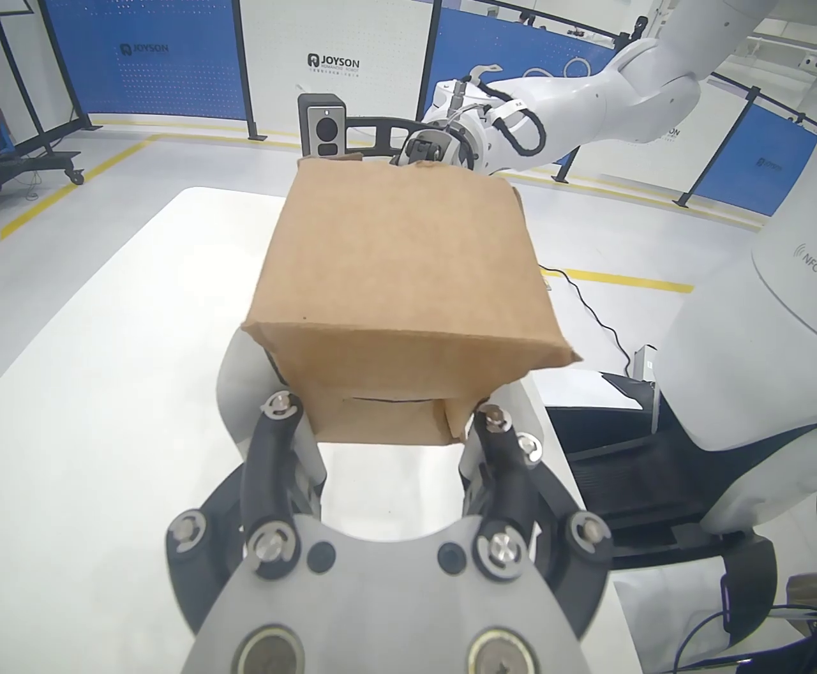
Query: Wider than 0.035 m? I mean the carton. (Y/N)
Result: Y
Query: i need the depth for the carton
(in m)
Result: Around 0.077 m
